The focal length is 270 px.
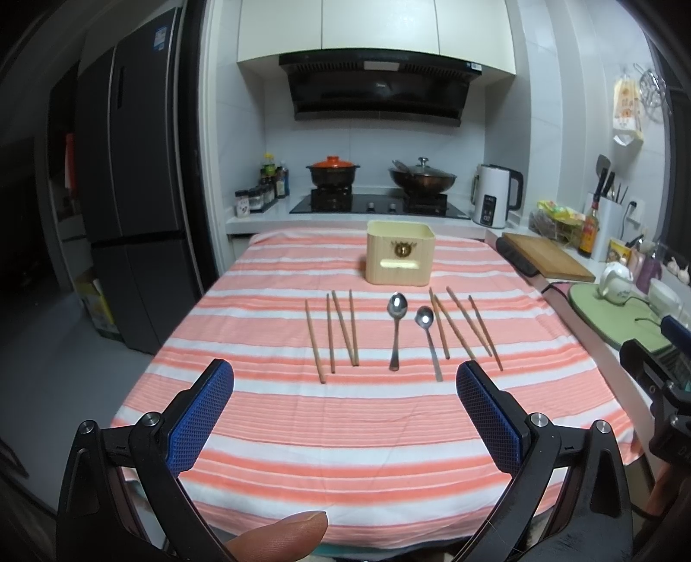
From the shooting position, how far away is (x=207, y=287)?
3.474 ft

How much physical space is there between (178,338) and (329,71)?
4.144ft

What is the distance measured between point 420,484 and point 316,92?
1.463 meters

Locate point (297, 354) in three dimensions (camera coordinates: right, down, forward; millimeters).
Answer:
(-79, 117, 444)

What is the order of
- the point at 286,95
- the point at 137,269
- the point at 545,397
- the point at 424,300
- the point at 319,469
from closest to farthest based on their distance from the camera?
the point at 319,469 < the point at 545,397 < the point at 424,300 < the point at 137,269 < the point at 286,95

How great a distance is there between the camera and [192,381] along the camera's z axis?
1.218 ft

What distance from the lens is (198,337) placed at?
1.541 feet

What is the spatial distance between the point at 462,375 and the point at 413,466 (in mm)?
237

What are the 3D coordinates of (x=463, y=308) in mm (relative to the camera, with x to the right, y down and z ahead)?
(265, 50, 548)

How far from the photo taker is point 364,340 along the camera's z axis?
47.5cm

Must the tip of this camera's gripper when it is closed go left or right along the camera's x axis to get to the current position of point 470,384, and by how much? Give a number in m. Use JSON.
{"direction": "right", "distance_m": 0.052}

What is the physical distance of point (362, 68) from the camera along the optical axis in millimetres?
939

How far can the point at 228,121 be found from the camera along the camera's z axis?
0.885 meters

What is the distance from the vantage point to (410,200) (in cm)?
115.3

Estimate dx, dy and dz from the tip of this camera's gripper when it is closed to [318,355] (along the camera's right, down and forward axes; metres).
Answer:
(-0.042, 0.083, 0.310)

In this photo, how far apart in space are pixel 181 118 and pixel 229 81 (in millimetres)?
295

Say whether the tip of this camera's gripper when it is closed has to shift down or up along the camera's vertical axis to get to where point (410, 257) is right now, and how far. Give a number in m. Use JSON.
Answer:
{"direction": "up", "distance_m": 0.103}

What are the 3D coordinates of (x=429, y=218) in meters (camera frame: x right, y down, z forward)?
(0.342, -0.264, 0.991)

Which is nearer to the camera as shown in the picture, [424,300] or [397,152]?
[424,300]

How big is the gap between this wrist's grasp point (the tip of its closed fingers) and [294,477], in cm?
22.8

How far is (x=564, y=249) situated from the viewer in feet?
2.482

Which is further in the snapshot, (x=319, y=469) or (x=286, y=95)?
(x=286, y=95)

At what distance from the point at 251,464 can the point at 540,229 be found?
1.218 meters

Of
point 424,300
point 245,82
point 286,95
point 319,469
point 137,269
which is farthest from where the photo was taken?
point 286,95

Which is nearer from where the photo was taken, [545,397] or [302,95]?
[545,397]

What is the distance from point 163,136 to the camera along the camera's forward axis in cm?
75.8

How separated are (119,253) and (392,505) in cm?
151.5
